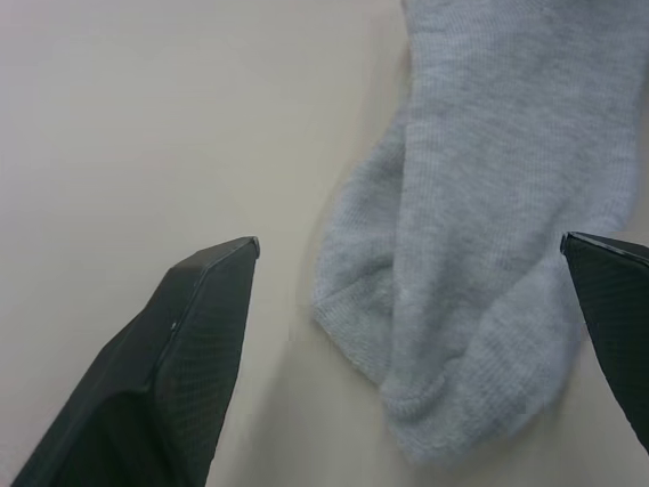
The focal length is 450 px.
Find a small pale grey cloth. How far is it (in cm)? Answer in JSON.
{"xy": [446, 298], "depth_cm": 12.2}
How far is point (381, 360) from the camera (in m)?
0.123
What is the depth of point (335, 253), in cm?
13.7
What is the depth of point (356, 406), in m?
0.121
